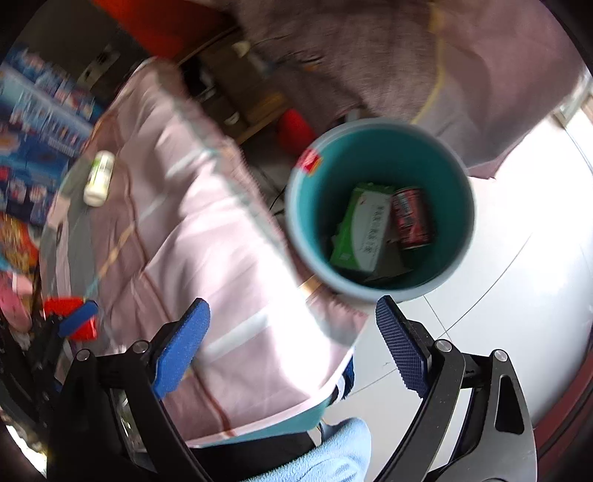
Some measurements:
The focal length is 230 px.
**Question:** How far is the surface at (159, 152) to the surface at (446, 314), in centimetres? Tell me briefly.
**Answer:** Measured point to point, the surface at (159, 152) and the surface at (446, 314) are 76.3 cm apart.

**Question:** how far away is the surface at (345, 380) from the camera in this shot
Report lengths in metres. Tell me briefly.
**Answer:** Looking through the camera, the surface at (345, 380) is about 0.529 m away.

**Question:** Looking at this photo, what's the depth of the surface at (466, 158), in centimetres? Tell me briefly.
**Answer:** The estimated depth of the surface at (466, 158) from the camera is 34.3 cm.

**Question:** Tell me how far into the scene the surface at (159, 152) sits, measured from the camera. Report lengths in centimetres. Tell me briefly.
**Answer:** The surface at (159, 152) is at a depth of 24.5 cm.

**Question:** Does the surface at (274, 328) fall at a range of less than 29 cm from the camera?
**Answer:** Yes

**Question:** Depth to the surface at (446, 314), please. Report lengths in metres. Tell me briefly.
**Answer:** The estimated depth of the surface at (446, 314) from the camera is 0.531 m.

